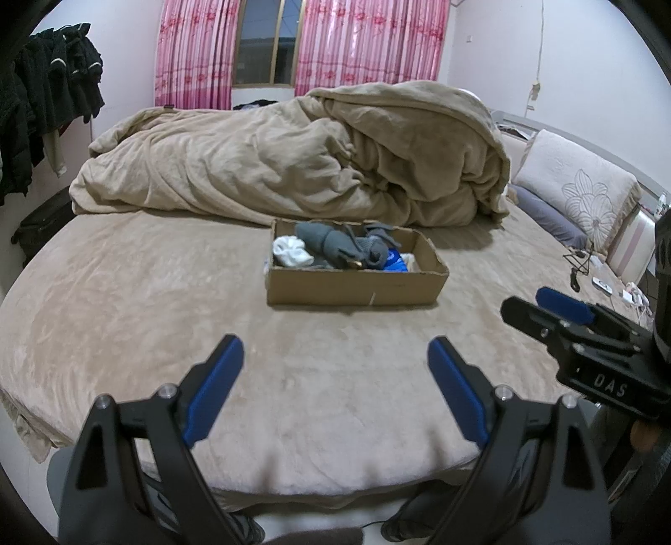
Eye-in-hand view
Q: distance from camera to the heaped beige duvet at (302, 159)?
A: 0.449 m
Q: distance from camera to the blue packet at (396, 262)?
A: 0.369 m
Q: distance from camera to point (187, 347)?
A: 0.259 m
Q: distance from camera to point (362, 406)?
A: 0.248 m
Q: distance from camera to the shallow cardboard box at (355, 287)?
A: 0.333 m
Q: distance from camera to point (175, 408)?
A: 0.064 m
